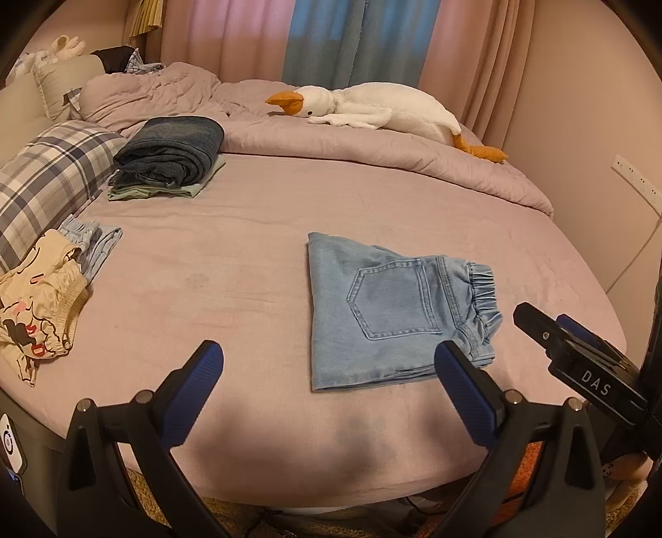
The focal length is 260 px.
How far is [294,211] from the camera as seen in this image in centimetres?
44.5

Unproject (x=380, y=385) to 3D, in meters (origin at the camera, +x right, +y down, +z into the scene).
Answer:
(0.052, 0.120, 0.243)

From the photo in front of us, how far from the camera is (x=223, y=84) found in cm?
91.7

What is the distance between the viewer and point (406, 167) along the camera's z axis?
664mm

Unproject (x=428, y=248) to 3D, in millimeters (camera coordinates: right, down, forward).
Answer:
(174, -39, 428)

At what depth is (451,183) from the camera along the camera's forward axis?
2.259 feet

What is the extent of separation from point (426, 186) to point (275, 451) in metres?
0.663

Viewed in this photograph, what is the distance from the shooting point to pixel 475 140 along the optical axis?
3.338ft

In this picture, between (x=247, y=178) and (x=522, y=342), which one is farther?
(x=247, y=178)

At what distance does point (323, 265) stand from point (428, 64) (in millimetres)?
1518

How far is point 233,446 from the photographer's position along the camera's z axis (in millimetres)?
178

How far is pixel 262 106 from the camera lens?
2.550 feet

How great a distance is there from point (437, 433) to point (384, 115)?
2.761ft

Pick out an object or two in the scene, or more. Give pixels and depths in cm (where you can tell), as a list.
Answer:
- light blue garment (93,244)
- plaid pillow (46,174)
- goose plush (372,109): 71.8 cm

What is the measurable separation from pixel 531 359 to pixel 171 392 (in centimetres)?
43.1

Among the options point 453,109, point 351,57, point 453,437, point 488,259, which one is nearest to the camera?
point 453,437

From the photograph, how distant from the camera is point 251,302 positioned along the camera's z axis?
297 mm

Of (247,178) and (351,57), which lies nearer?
(247,178)
